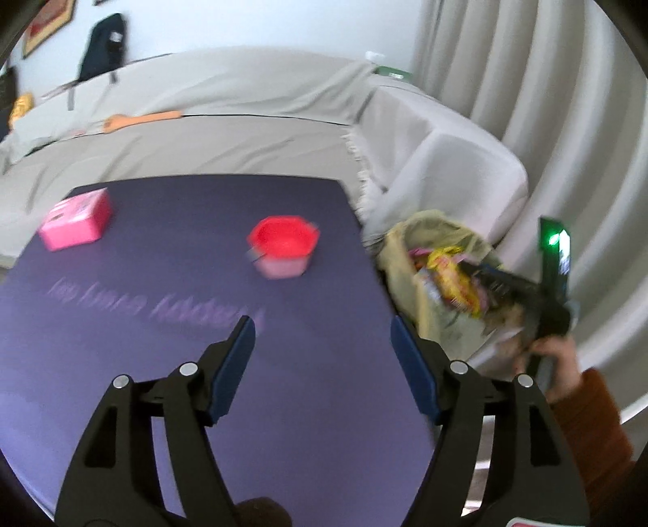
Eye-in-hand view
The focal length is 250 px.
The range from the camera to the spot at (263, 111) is 80 centimeters.
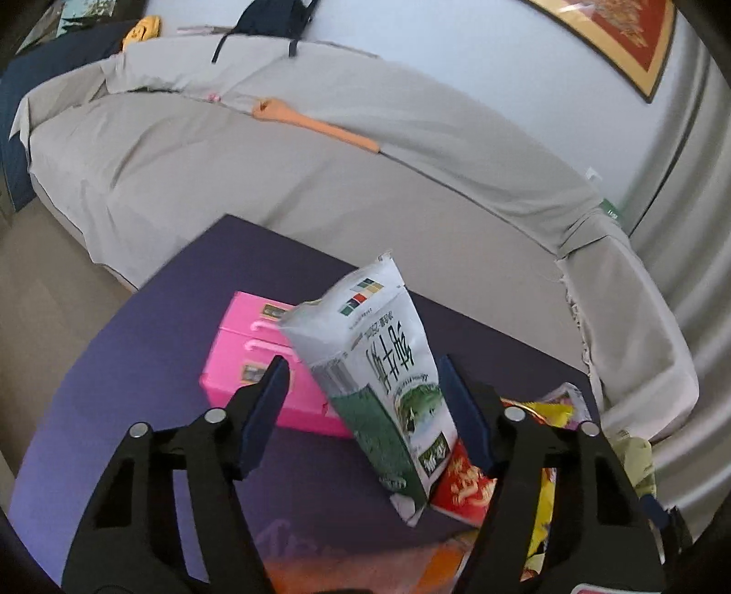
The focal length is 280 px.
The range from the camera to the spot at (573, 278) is 64 centimeters.
